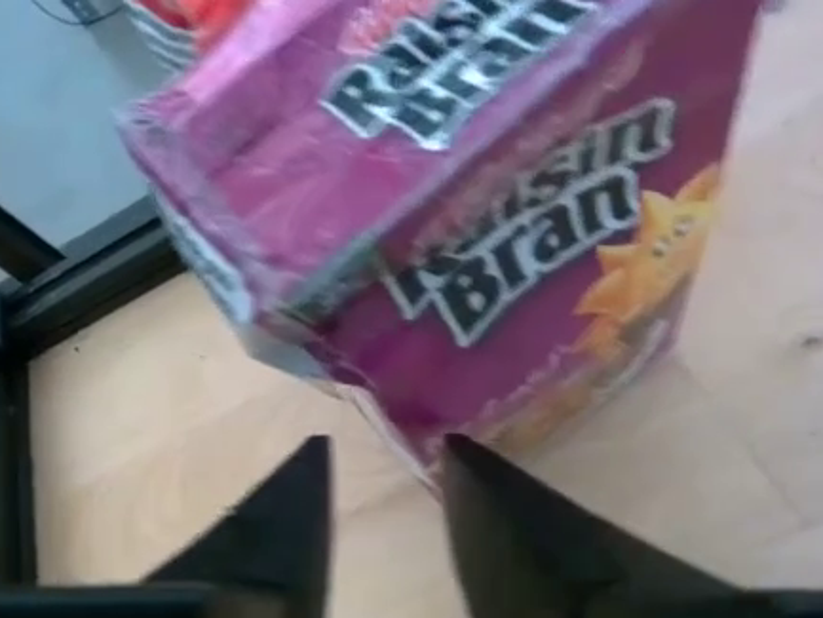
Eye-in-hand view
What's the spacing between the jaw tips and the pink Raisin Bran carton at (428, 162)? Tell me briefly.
The pink Raisin Bran carton at (428, 162) lies roughly 5.9 cm from the fingertips.

